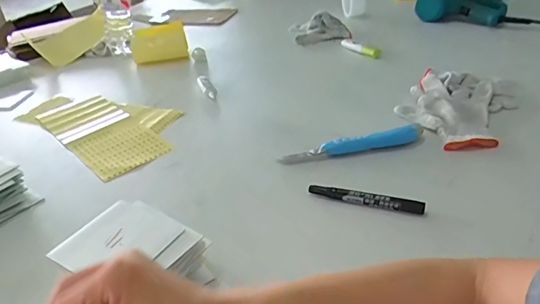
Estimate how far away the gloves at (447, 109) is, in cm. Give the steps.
Endpoints: (410, 87), (517, 107)
True size: about 15.9 cm
Size in the image = sqrt((517 - 410)^2 + (107 - 87)^2) = 109 px
Focal length: about 440 px
Distance = focal length * true size / size in the image = 440 * 15.9 / 109 = 64.2 cm
